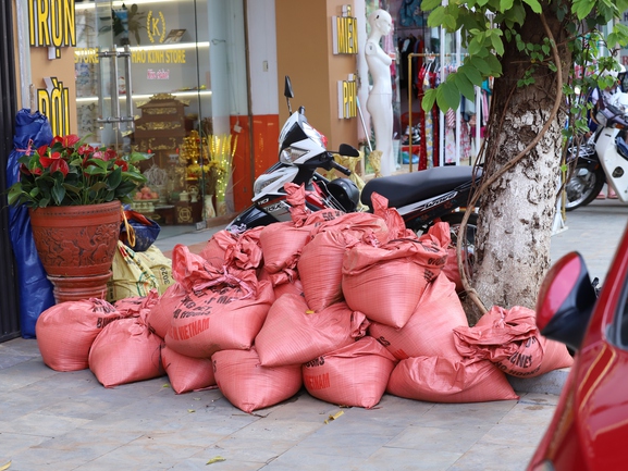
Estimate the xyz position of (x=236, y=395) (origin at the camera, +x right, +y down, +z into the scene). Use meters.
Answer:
(-0.37, 0.77, 4.77)

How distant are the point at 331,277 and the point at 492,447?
125 centimetres

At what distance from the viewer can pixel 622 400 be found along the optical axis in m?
1.92

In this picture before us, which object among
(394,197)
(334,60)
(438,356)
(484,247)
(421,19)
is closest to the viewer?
(438,356)

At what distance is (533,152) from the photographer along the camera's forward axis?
544cm

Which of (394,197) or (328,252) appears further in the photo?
(394,197)

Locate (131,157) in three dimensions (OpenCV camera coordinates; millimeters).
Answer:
(-1163, -499, 6280)

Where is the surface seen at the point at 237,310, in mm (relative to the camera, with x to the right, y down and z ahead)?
(-386, 381, 5001)

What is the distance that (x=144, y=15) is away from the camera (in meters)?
9.63

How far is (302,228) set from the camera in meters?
5.38

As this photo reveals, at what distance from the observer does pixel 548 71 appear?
17.8ft

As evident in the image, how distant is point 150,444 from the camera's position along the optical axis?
4.38 metres

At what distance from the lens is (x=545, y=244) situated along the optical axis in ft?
18.1

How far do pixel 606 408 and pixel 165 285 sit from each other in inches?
209

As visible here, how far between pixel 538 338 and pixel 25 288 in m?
3.30

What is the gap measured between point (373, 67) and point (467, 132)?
404cm

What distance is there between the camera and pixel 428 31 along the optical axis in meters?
14.9

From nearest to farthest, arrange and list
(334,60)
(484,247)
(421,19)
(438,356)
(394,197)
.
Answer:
1. (438,356)
2. (484,247)
3. (394,197)
4. (334,60)
5. (421,19)

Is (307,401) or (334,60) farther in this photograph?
(334,60)

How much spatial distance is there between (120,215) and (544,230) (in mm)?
2615

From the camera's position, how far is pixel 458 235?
5.62 m

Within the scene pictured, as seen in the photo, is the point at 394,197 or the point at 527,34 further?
the point at 394,197

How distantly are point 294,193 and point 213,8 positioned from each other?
18.6 ft
